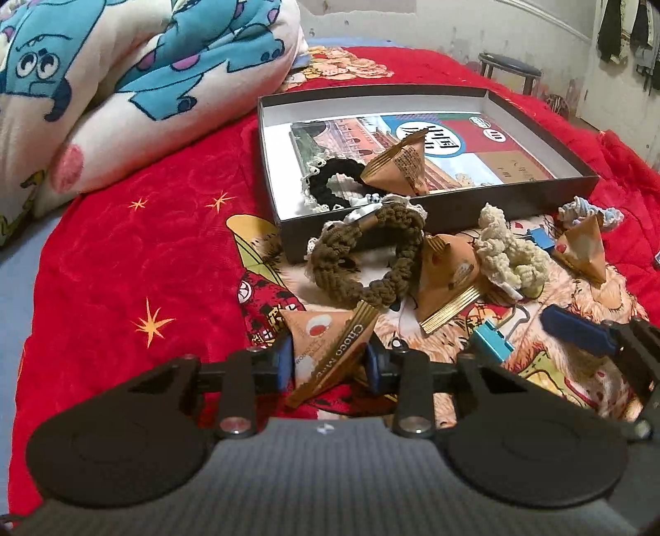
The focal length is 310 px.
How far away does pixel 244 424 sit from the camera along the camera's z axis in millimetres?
61

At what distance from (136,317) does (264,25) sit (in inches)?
14.14

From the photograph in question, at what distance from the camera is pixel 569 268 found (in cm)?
19.4

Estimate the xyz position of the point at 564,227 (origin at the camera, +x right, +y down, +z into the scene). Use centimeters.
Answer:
(22.3, -3.2, 22.2)

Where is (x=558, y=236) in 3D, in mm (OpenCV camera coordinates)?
(206, -22, 215)

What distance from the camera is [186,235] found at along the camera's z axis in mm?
221

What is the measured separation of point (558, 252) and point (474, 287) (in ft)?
0.320

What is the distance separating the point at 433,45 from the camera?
1.141 meters

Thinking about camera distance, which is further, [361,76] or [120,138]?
[361,76]

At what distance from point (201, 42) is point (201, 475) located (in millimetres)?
404

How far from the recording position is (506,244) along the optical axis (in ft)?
0.594

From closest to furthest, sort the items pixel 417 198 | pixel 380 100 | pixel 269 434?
pixel 269 434 → pixel 417 198 → pixel 380 100

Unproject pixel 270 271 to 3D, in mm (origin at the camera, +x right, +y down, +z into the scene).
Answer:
(-37, 6, 202)

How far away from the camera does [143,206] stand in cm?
24.6

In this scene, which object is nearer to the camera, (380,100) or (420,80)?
(380,100)

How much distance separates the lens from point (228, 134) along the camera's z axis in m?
0.335

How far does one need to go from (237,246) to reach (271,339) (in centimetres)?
8.0

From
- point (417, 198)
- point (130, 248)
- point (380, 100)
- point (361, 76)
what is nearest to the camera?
point (417, 198)

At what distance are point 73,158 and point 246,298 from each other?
27.8cm

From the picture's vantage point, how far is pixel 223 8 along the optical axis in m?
0.265

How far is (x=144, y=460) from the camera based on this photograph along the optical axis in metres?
0.042

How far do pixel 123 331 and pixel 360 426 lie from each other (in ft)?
0.548
